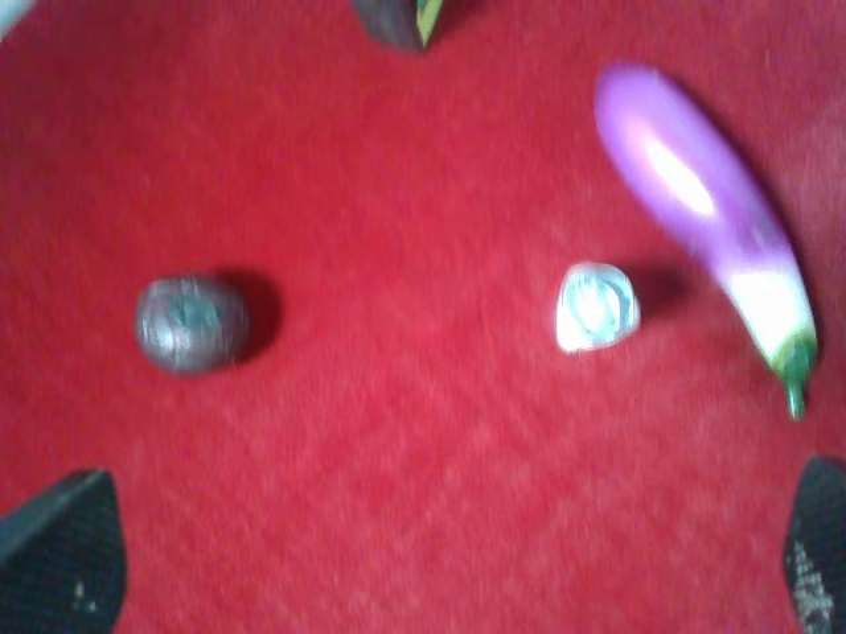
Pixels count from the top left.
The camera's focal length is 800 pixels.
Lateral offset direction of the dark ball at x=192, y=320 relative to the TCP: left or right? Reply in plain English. Pretty sure it's left.
